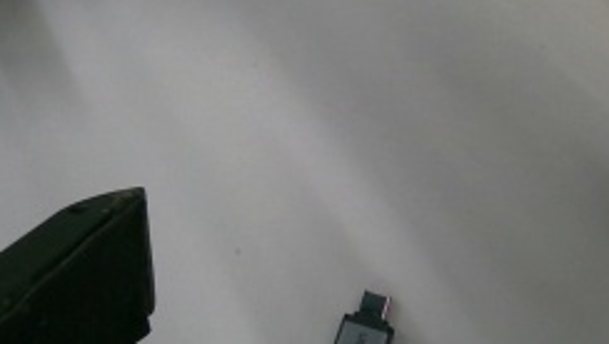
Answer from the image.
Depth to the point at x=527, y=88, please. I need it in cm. around 17.8 centimetres
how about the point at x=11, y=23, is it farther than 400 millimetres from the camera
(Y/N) N
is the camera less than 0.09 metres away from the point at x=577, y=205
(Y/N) N
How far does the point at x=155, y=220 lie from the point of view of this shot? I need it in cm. around 18.4 centimetres
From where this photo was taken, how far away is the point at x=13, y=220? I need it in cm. around 19.5 centimetres
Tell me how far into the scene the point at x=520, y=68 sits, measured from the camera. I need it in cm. around 18.3 centimetres
